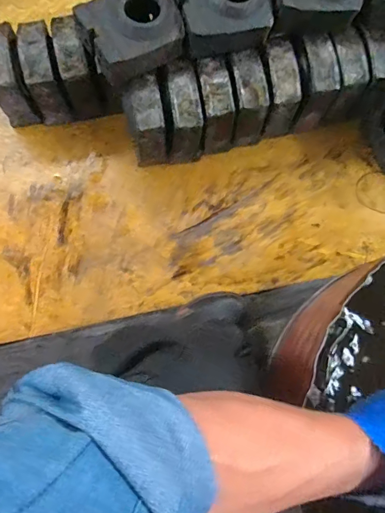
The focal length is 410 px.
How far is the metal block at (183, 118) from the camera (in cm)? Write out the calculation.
Endpoints: (184, 62), (186, 161)
Physical size: about 22.3 cm
Size in pixels = sqrt((186 - 184)^2 + (161 - 62)^2) = 99 px
Depth = focal length * physical size / size in pixels = 410 * 22.3 / 99 = 92.4 cm
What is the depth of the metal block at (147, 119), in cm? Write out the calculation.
Endpoints: (137, 78), (154, 164)
Physical size: about 19.5 cm
Size in pixels = sqrt((154 - 137)^2 + (164 - 78)^2) = 88 px
Depth = focal length * physical size / size in pixels = 410 * 19.5 / 88 = 90.9 cm
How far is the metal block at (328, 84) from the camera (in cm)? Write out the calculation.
Endpoints: (318, 38), (325, 122)
Physical size: about 19.3 cm
Size in pixels = sqrt((325 - 318)^2 + (122 - 38)^2) = 84 px
Depth = focal length * physical size / size in pixels = 410 * 19.3 / 84 = 94.2 cm
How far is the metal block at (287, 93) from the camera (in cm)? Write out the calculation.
Endpoints: (285, 40), (287, 132)
Physical size: about 21.2 cm
Size in pixels = sqrt((287 - 285)^2 + (132 - 40)^2) = 92 px
Depth = focal length * physical size / size in pixels = 410 * 21.2 / 92 = 94.5 cm
